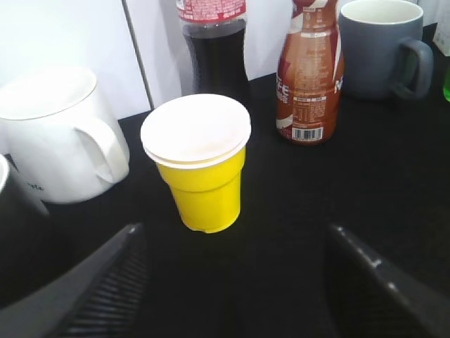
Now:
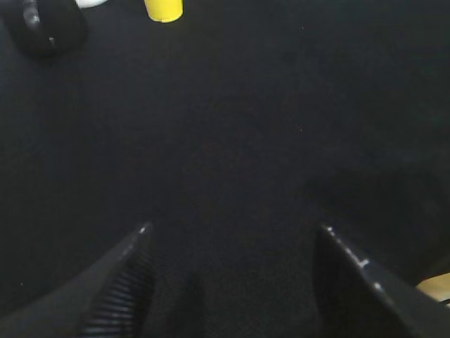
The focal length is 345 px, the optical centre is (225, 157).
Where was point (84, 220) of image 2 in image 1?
out of view
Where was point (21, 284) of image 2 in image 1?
out of view
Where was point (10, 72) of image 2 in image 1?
out of view
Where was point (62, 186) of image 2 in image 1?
out of view
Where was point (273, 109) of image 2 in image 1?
out of view
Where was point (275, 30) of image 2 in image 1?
[438, 261]
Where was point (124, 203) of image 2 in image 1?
out of view
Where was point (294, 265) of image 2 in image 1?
out of view
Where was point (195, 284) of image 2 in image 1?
out of view
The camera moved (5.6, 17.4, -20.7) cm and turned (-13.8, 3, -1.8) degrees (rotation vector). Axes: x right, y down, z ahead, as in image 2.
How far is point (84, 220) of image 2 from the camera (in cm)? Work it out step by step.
Match in image 1: out of view, so can't triangulate
Estimated depth ~ 29.7 cm
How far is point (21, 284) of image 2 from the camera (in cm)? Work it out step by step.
Match in image 1: out of view, so can't triangulate
Estimated depth ~ 26.8 cm
